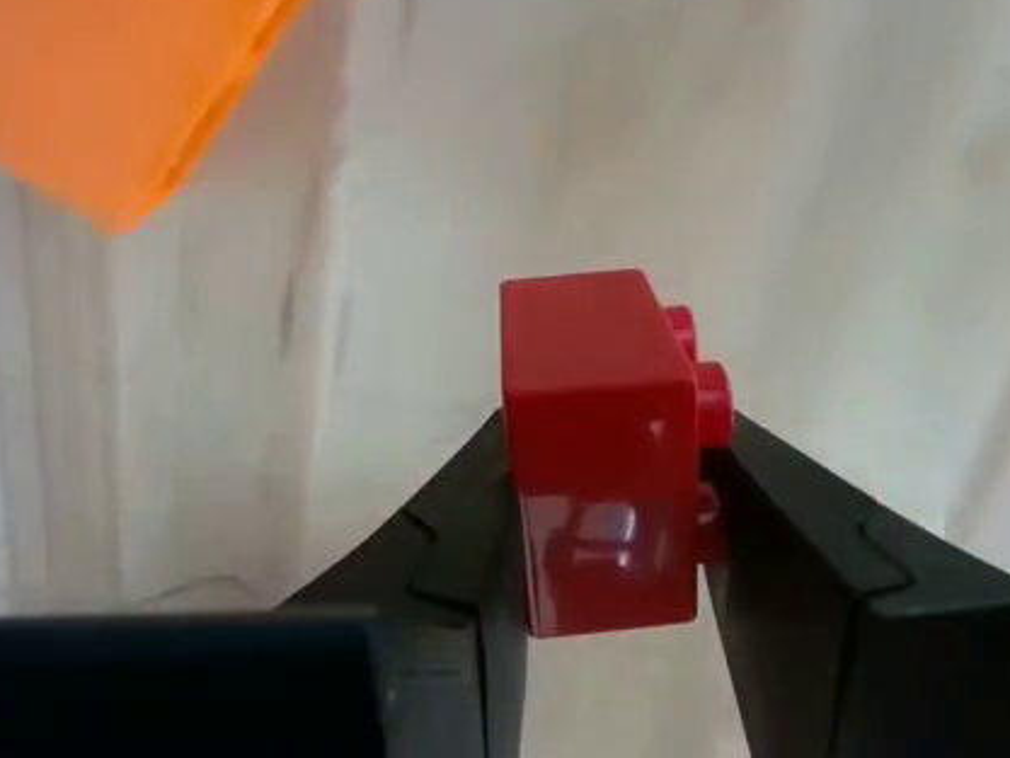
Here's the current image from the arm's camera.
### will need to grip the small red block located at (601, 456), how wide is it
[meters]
About 0.020 meters

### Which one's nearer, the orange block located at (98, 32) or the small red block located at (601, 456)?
The small red block

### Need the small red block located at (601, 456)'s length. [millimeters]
About 44 millimeters

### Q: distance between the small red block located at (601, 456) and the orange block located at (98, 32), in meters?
About 0.104 meters

